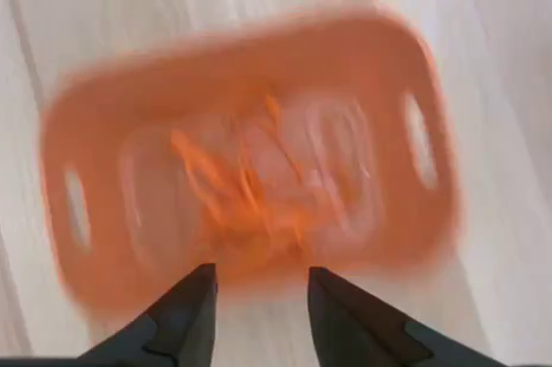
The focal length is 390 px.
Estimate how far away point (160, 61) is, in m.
0.152
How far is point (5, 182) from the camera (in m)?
0.220
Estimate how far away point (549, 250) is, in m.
0.181
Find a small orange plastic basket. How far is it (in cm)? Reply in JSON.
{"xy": [324, 80], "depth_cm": 18.1}
